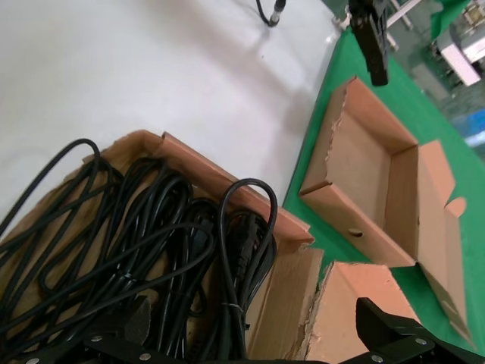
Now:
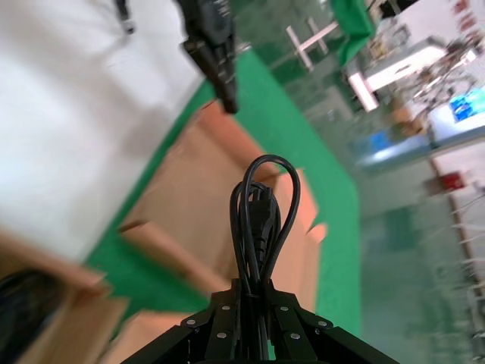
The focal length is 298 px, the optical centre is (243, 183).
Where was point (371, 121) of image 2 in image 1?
[469, 98]
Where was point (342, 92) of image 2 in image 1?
[432, 69]
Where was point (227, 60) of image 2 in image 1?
[383, 32]
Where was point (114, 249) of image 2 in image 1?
[298, 210]
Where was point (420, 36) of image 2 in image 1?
out of view
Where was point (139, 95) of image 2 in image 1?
[286, 80]
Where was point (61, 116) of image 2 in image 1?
[239, 101]
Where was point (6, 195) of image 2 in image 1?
[219, 164]
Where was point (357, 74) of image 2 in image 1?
[452, 46]
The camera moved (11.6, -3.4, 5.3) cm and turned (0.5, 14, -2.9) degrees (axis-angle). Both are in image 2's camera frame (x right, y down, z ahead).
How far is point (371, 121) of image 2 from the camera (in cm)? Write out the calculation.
In image 1: (469, 98)
Lens distortion: small
With the camera's turn undone = (469, 98) rotated by (-0.5, -14, 2.9) degrees = (373, 120)
Shift in x = 373 − 371 = 2 px, too small to triangulate
Estimated depth ≈ 460.1 cm
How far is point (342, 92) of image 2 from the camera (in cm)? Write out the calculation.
In image 1: (432, 69)
Lens distortion: small
With the camera's turn undone = (432, 69) rotated by (-0.5, -14, 2.9) degrees = (346, 91)
Shift in x = 346 − 342 = 4 px, too small to triangulate
Estimated depth ≈ 427.5 cm
